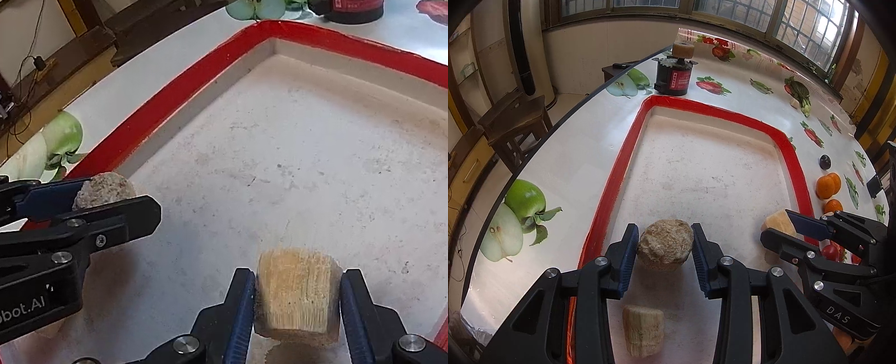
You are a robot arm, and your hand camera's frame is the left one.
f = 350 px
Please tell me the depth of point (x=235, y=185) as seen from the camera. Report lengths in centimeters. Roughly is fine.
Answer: It's about 19 centimeters away.
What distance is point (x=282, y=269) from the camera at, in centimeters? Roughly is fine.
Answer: I'd say 11 centimeters.
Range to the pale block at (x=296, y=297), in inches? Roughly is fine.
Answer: The depth is 4 inches.
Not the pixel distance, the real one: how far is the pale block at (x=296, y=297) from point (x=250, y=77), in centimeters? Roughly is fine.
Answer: Straight line: 18 centimeters.
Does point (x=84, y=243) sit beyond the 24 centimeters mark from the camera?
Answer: No
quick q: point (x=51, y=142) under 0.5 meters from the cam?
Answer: Yes
